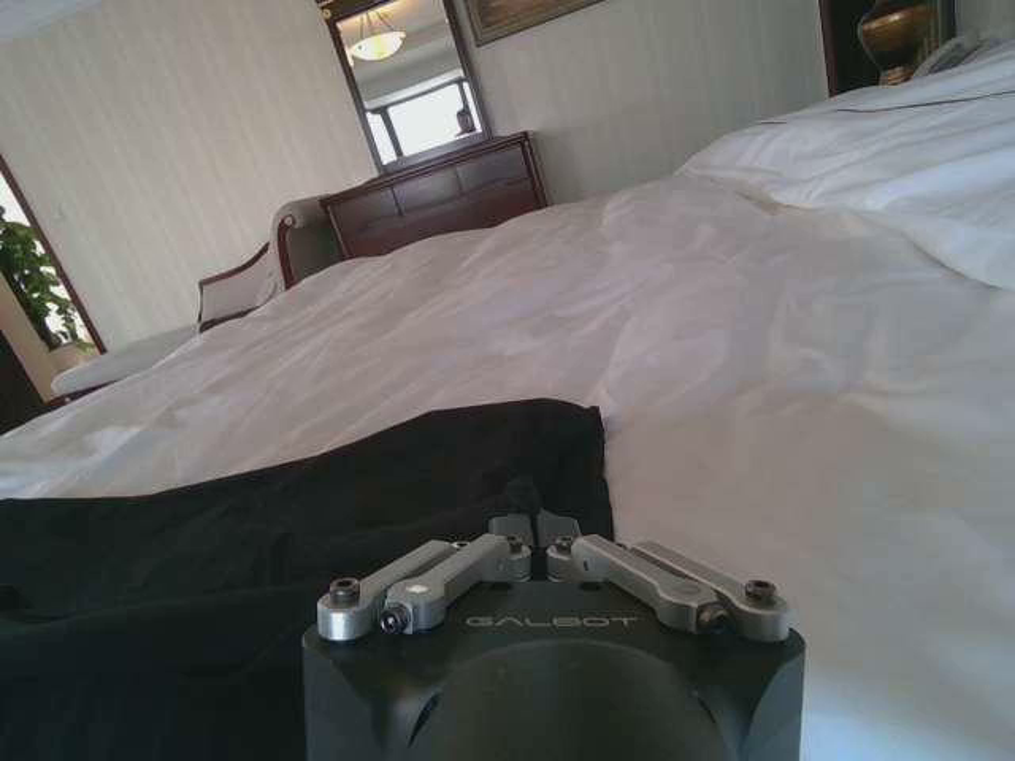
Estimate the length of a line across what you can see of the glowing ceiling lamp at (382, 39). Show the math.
Actual size ≈ 23.2 cm
Edge pixels: (360, 31), (400, 46)
Apparent size = √((400 − 360)² + (46 − 31)²) = 43 px
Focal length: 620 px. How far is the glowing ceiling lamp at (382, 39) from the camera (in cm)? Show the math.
Distance = focal length × actual size ÷ apparent size = 620 × 23.2 ÷ 43 = 334.5 cm
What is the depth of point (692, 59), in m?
3.262
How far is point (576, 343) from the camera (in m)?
0.575
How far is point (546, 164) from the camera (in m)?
3.544
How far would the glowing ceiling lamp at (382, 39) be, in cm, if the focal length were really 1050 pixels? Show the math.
Distance = focal length × actual size ÷ apparent size = 1050 × 23.2 ÷ 43 = 566.5 cm
